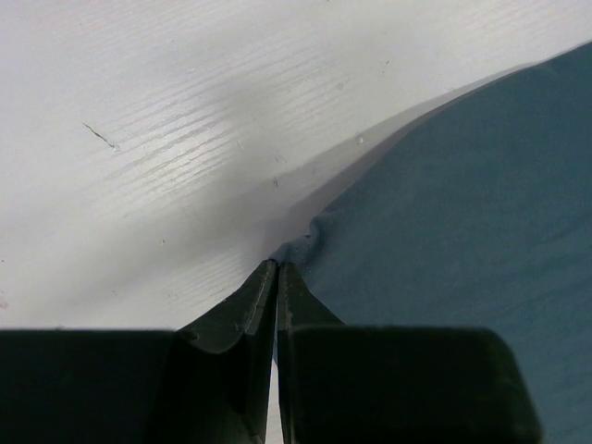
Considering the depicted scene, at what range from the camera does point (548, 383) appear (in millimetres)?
254

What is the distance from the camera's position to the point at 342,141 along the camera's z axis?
0.627ft

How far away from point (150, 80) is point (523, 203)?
0.215 metres

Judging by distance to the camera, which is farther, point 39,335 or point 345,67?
point 345,67

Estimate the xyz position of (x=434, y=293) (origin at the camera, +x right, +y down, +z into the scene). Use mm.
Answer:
(87, 40, 221)

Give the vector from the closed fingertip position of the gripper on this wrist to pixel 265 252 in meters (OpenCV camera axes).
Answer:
(-0.009, -0.003, 0.054)

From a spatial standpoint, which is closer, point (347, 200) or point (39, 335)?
point (39, 335)

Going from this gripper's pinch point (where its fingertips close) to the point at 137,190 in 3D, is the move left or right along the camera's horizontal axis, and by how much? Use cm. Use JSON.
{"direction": "left", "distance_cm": 7.4}

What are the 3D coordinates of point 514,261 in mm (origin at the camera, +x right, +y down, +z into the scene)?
(138, 21, 222)

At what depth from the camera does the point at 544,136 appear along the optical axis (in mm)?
201

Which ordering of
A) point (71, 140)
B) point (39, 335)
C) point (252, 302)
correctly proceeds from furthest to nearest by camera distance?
point (71, 140) > point (252, 302) > point (39, 335)

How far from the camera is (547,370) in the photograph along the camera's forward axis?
0.821 feet

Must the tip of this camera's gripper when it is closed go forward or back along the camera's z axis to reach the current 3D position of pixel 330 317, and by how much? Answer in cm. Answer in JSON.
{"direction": "back", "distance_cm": 6.2}

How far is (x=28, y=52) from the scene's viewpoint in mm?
163

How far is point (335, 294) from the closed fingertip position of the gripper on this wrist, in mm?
74

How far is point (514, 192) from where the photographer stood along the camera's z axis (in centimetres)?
20.9

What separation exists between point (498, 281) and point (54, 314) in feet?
0.861

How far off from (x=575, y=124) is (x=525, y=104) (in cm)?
3.4

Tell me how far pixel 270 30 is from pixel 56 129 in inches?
4.47

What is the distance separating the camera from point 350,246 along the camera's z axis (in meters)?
0.206

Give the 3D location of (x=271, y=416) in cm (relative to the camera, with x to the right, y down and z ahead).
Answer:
(-0.4, 3.6, 6.8)

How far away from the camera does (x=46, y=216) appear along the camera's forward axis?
0.183m

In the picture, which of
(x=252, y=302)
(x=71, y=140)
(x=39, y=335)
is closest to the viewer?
(x=39, y=335)

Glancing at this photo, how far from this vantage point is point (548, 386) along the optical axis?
255mm

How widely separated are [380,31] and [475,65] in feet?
0.180

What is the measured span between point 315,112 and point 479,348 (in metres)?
0.167

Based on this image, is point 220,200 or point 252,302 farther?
point 220,200
